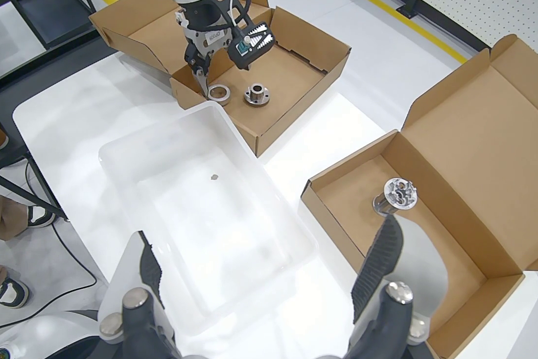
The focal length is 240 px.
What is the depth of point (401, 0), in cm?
151.8
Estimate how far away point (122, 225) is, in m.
0.387
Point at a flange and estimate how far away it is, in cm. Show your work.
Pixel: (255, 95)
Edges: (248, 87), (265, 104)
Size in pixels = sqrt((265 - 248)**2 + (104 - 87)**2) = 24 px
Real size ~ 4.9 cm
Depth = focal length * real size / size in pixels = 240 * 4.9 / 24 = 49.0 cm
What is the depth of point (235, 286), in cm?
37.3
